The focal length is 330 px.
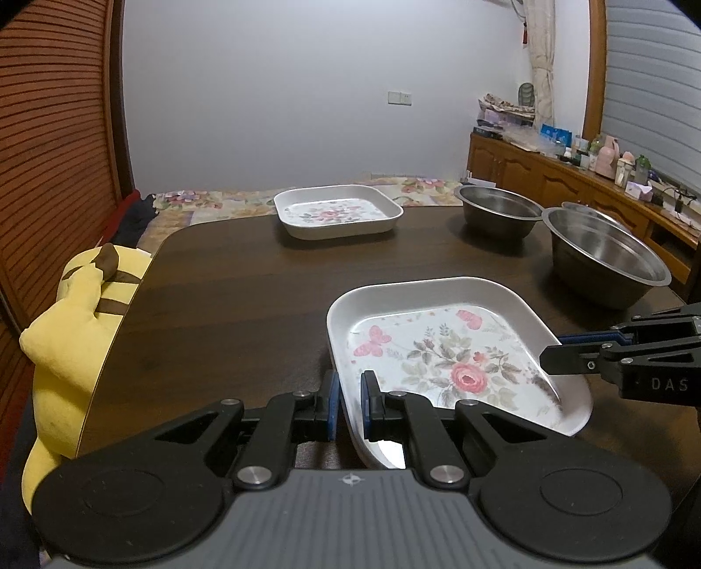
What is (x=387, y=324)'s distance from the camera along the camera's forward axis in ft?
0.733

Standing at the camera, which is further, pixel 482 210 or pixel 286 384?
pixel 482 210

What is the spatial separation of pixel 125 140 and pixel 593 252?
137.2 cm

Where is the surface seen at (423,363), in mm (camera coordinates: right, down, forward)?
(42, 36, 197)

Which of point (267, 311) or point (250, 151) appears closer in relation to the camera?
point (267, 311)

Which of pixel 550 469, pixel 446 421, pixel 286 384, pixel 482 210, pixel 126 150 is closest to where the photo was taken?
pixel 550 469

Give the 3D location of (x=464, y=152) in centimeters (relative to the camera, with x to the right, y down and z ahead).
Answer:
(80.2, -113.5, 213.6)

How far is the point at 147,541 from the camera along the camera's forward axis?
3.5 centimetres

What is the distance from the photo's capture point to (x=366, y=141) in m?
1.966

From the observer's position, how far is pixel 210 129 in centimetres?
166.4

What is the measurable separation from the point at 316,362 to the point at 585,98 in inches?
88.22

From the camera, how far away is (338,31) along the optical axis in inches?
57.77

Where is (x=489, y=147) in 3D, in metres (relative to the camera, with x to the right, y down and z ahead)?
(0.900, -1.069, 1.899)

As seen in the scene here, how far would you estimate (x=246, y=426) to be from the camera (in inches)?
3.47

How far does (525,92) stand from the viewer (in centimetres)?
178.6

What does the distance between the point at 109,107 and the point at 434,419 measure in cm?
128.2

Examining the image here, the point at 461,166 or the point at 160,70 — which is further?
the point at 461,166

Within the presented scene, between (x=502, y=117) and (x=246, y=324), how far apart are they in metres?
2.260

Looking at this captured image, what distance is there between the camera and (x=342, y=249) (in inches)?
13.15

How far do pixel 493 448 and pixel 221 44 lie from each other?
2202 millimetres

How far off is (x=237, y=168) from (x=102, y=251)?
5.562 feet

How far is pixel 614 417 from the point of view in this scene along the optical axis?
0.165 metres

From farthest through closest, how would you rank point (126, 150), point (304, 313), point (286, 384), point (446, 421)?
point (126, 150)
point (304, 313)
point (286, 384)
point (446, 421)
